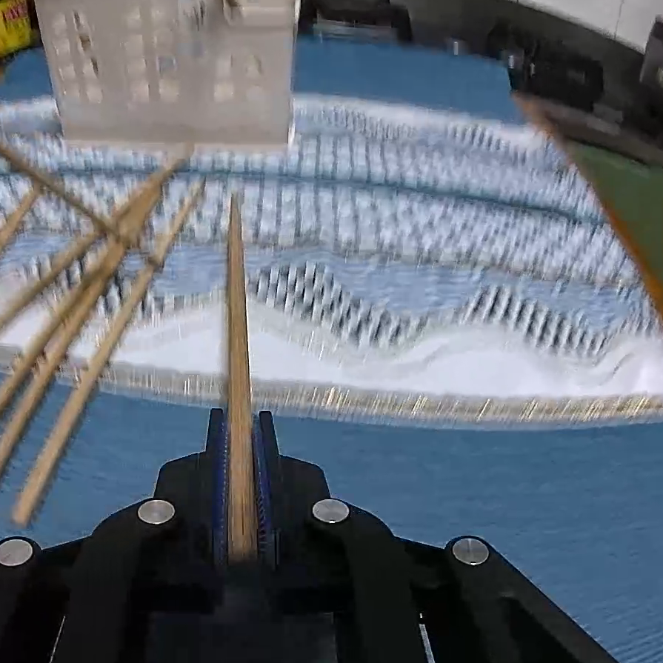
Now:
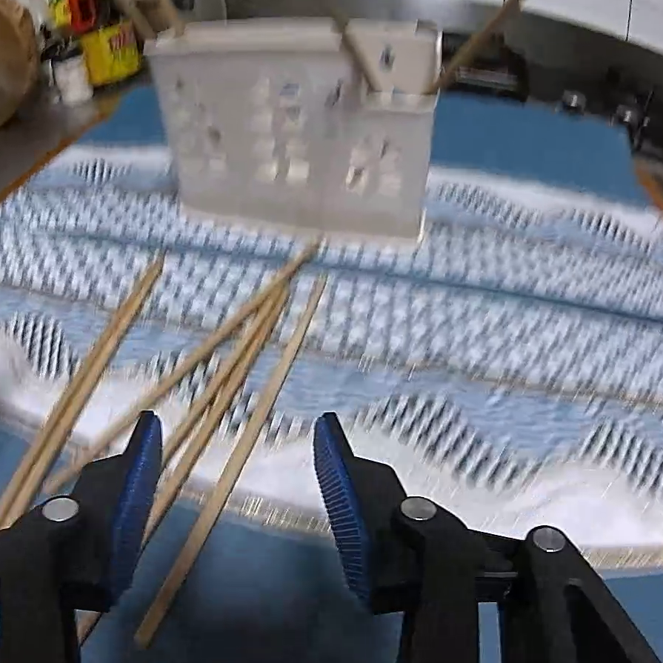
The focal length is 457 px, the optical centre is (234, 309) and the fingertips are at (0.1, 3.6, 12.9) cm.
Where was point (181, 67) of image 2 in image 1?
[59, 4]
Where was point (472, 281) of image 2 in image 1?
[341, 176]
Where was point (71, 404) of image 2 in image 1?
out of view
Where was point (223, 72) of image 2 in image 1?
[97, 4]
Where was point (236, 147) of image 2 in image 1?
[111, 73]
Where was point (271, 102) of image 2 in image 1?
[142, 28]
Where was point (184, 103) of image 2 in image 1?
[64, 36]
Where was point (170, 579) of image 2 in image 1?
[46, 454]
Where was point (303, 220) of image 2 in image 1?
[175, 136]
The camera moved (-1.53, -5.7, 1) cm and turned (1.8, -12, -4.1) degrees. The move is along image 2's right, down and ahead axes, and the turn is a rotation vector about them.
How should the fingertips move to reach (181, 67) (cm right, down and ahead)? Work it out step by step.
In image 1: (59, 4)
Lens distortion: too large to triangulate
Estimated depth ≈ 26.9 cm
Right of the camera ≈ -3.5 cm
Down from the camera ≈ -15.9 cm
Offset = (right, down, depth) - fingertips = (-3.5, -15.9, 26.9) - (0.1, 3.6, 12.9) = (-3.6, -19.5, 14.0) cm
Between the fingers? no
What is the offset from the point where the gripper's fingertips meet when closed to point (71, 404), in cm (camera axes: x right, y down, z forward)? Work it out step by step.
In image 1: out of view, so can't triangulate
Estimated depth ≈ 24.8 cm
Right of the camera ≈ -9.4 cm
Down from the camera ≈ 5.5 cm
Offset = (right, down, depth) - fingertips = (-9.4, 5.5, 24.8) - (0.1, 3.6, 12.9) = (-9.5, 1.9, 11.9) cm
Between the fingers? no
